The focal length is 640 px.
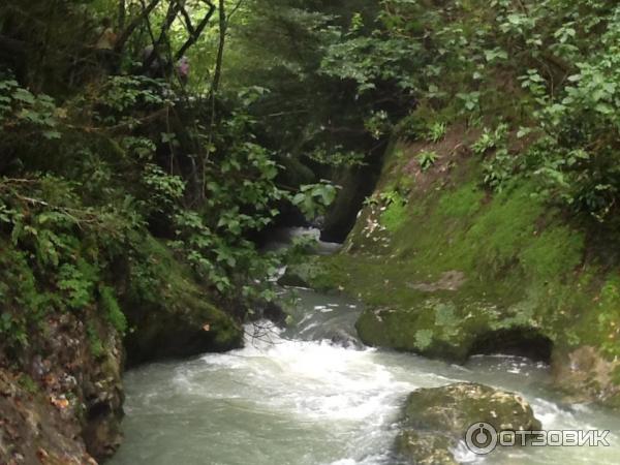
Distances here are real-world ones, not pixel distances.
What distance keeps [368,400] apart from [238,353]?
1.98 meters

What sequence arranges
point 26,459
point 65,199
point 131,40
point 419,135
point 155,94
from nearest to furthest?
1. point 26,459
2. point 65,199
3. point 155,94
4. point 131,40
5. point 419,135

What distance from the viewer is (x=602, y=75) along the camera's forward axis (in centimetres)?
575

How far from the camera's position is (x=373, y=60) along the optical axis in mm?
10406

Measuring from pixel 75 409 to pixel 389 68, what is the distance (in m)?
8.08

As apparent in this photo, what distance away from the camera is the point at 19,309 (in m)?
3.96

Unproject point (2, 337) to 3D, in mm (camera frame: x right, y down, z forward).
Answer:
(-1771, 604, 3676)

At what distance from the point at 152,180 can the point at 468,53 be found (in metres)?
4.81

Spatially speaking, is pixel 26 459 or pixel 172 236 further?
pixel 172 236

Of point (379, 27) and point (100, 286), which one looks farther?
point (379, 27)

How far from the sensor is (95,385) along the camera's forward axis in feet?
14.9

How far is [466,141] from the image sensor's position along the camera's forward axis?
10.5m

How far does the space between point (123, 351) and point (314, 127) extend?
26.3 ft

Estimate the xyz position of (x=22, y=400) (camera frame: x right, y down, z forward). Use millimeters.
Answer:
(-1613, 941, 3576)

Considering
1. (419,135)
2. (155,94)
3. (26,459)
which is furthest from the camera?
(419,135)

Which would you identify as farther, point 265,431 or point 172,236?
point 172,236

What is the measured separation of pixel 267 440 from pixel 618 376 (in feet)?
10.9

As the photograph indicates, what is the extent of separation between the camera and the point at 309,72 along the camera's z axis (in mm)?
11375

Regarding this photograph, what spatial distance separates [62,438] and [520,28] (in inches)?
234

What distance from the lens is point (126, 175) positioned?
6.00 meters

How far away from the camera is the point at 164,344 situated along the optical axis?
269 inches

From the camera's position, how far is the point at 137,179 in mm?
6152

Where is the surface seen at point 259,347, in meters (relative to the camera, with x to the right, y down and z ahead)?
(-0.60, 1.37, 7.60)
